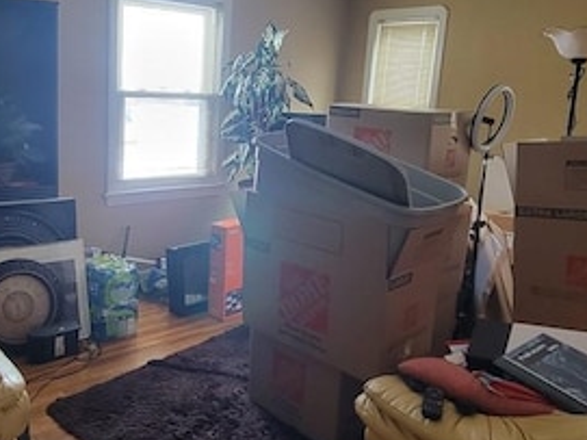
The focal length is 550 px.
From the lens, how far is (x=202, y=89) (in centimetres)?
415

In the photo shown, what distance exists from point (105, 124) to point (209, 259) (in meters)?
1.16

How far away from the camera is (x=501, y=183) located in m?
3.63

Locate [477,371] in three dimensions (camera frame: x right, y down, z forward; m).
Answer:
(0.54, 0.45, 1.80)

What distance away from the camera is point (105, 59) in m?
3.50

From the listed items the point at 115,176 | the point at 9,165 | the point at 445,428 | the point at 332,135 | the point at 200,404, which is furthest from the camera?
the point at 115,176

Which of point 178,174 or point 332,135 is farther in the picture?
point 178,174

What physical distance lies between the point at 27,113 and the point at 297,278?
201 cm

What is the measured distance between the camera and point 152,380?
268 centimetres

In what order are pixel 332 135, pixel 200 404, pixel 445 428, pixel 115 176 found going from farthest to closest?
pixel 115 176 → pixel 200 404 → pixel 332 135 → pixel 445 428

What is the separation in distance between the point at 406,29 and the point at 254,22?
1.29 meters

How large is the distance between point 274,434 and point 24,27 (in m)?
2.58

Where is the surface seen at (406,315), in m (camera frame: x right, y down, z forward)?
(0.39, 0.34, 2.12)

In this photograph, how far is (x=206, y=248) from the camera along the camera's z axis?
372 cm

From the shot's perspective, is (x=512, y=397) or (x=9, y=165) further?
(x=9, y=165)

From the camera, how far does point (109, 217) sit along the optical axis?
374cm

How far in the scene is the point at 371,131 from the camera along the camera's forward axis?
2.65 meters

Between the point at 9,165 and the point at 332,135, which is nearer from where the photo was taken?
the point at 332,135

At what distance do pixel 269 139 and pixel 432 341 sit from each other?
46.1 inches

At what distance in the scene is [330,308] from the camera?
2156 millimetres

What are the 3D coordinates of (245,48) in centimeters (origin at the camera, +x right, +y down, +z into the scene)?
(-40, -135, 430)

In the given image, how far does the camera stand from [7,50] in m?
2.96

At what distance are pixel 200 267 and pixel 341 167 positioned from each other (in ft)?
6.19
